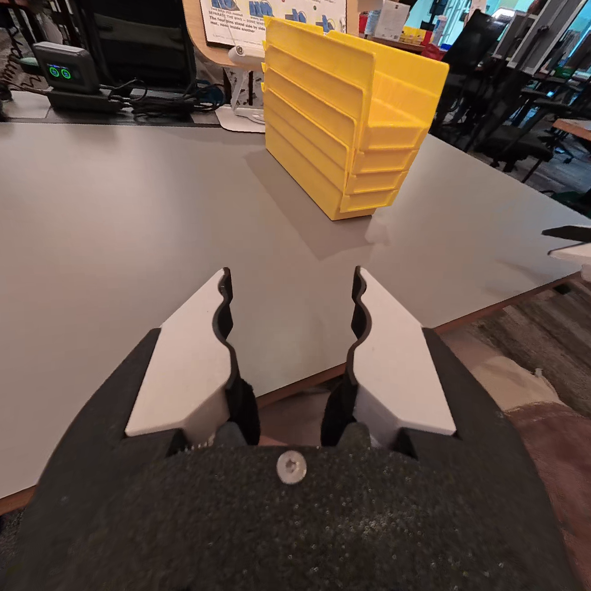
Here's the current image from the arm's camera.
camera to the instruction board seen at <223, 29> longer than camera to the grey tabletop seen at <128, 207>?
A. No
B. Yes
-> B.
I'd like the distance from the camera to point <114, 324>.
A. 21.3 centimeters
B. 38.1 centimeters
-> A.
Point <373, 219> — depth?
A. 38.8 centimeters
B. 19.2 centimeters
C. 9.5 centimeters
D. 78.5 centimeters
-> A.
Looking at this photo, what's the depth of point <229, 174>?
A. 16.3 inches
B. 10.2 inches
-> A.
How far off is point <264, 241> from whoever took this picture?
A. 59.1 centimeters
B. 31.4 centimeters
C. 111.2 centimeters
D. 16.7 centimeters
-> B.
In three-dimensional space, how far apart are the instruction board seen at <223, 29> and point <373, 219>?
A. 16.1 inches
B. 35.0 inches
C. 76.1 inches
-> A.
